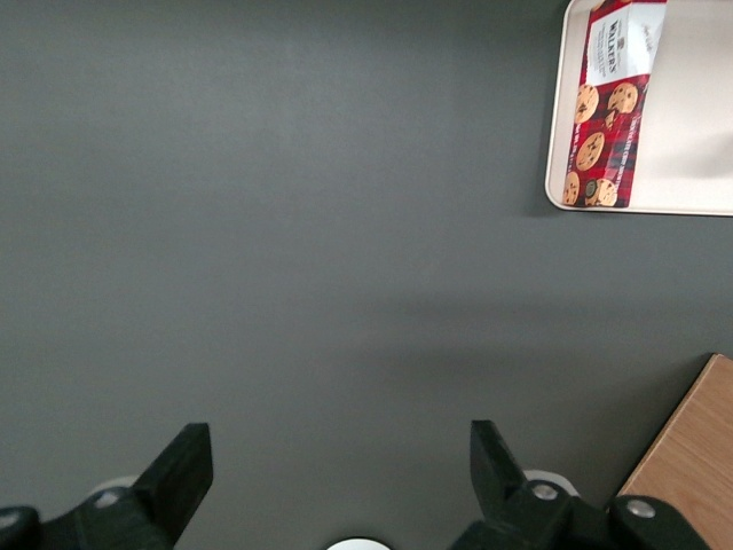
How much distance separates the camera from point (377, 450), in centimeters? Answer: about 67.3 cm
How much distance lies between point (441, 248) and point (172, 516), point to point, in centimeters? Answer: about 52.3 cm
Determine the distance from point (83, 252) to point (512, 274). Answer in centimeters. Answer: about 59.6 cm
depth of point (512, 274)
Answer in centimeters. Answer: about 61.6 cm
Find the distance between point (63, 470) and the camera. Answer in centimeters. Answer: about 68.3 cm
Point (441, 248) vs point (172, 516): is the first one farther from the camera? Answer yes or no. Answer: yes
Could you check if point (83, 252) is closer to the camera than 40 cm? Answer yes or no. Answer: no
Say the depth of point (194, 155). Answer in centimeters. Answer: about 58.4 cm
